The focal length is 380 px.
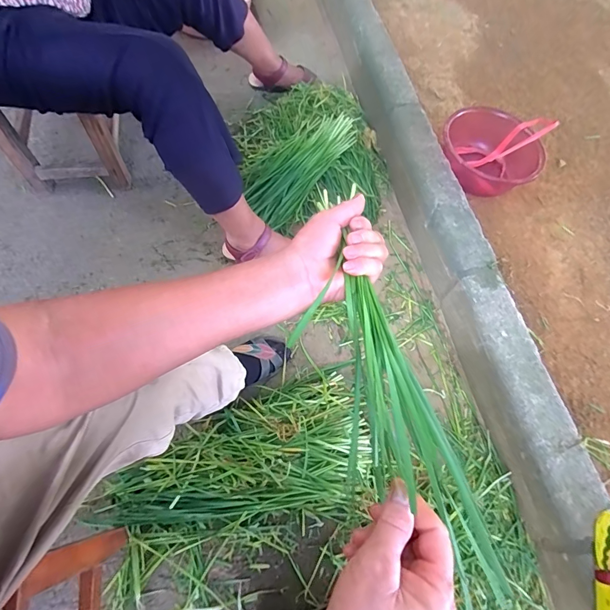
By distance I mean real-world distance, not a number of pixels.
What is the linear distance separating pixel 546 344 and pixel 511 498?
32.1 cm

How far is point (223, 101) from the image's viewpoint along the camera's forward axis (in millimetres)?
1133

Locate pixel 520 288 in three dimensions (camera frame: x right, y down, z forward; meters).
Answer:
(0.491, -0.037, 0.872)

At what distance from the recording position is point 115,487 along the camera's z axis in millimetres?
679

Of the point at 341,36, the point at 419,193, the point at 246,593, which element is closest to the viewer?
the point at 246,593

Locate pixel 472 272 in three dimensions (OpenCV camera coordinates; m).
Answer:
(0.354, -0.070, 0.807)

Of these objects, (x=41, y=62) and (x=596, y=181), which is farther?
(x=596, y=181)

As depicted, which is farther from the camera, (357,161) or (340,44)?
(340,44)

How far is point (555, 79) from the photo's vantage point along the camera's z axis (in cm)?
122.1

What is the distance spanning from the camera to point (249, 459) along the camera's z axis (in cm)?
67.4

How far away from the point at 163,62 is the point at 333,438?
0.682m

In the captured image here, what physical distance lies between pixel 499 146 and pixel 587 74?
0.588 m

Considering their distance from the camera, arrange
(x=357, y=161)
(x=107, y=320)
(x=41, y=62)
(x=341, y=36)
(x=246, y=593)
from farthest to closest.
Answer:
(x=341, y=36) > (x=357, y=161) > (x=246, y=593) > (x=41, y=62) > (x=107, y=320)

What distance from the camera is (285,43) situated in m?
1.330

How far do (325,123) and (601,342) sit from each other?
838 mm

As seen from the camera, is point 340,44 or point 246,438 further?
point 340,44

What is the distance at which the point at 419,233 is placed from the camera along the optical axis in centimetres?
93.1

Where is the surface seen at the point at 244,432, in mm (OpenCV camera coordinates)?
(-112, 236, 706)

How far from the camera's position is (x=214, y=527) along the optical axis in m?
0.673

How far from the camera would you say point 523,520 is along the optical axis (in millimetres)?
716

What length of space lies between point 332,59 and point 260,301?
50.37 inches

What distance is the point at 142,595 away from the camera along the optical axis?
0.630 m

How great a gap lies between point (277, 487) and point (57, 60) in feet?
2.516
